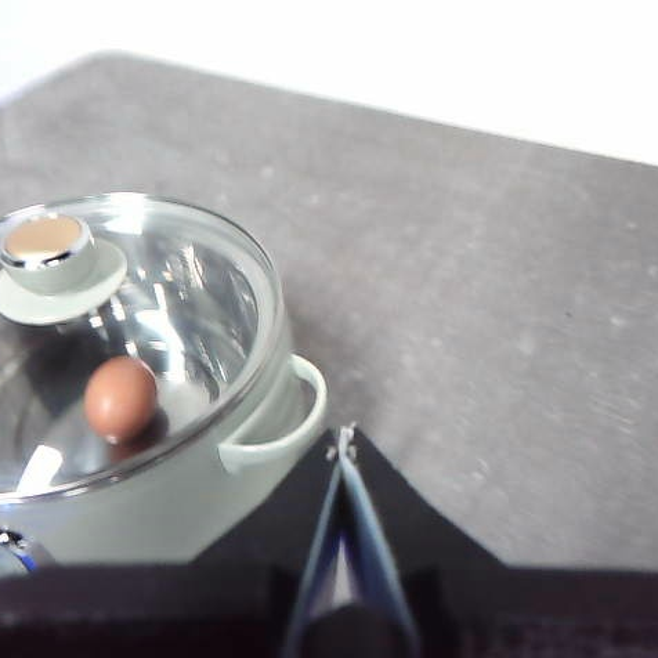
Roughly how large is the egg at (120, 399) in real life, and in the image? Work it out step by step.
True span: about 5.4 cm
Endpoints: (120, 357), (120, 443)
Apparent span = 443 - 357 = 86 px
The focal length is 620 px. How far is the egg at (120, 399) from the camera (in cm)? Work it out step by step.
Distance = focal length * true span / apparent span = 620 * 5.4 / 86 = 38.9 cm
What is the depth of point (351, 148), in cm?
75.7
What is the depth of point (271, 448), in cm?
31.2
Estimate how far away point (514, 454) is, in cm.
44.6
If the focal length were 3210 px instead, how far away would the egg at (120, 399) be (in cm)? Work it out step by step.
Distance = focal length * true span / apparent span = 3210 * 5.4 / 86 = 201.6 cm
